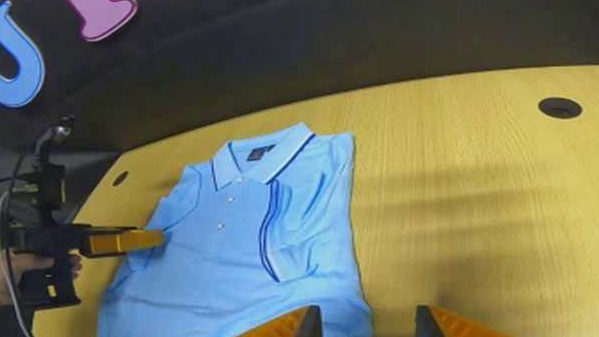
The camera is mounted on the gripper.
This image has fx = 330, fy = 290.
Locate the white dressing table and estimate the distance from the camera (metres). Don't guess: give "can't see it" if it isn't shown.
can't see it

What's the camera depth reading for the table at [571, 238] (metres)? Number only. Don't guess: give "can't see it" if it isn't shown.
0.197

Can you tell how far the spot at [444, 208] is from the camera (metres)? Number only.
0.289

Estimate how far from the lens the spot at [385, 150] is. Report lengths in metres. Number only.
0.390

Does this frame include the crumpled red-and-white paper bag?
Nope.

